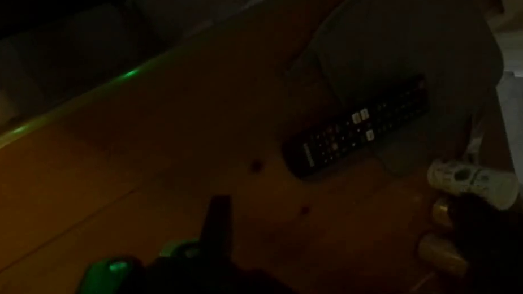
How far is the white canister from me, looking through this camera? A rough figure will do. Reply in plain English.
Looking through the camera, the white canister is about 18 inches away.
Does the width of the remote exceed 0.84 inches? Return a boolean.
True
